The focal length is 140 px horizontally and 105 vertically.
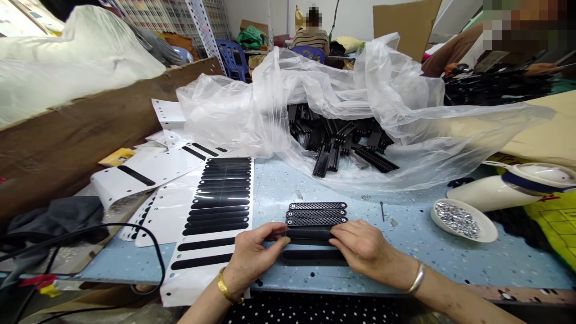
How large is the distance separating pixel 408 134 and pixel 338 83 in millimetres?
320

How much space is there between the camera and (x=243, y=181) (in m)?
0.410

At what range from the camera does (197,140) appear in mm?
442

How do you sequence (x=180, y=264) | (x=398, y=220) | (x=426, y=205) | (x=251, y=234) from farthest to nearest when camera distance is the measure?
(x=426, y=205) → (x=398, y=220) → (x=180, y=264) → (x=251, y=234)

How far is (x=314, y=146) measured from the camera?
465mm

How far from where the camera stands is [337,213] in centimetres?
32.0

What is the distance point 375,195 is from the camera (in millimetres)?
393

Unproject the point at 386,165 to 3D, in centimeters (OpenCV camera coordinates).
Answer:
(29.1, 2.2, 44.2)

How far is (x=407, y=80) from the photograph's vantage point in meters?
0.299

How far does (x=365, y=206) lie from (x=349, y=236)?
164mm

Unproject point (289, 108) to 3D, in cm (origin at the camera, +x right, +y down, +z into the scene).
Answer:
(-1.6, -29.4, 60.0)

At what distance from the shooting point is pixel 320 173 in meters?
0.427

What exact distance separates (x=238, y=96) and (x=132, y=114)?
0.370 meters

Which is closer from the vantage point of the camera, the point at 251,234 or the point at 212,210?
the point at 251,234

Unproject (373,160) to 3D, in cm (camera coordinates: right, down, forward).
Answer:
(25.9, 0.2, 45.6)

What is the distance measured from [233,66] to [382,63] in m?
2.522

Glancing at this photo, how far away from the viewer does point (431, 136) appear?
0.388 meters

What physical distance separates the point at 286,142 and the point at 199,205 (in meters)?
0.312

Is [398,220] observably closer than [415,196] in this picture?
Yes

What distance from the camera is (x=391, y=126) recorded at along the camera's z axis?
1.110 feet

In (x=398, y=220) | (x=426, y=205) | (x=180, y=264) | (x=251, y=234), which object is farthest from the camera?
(x=426, y=205)

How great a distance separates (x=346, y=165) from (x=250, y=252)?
0.384m
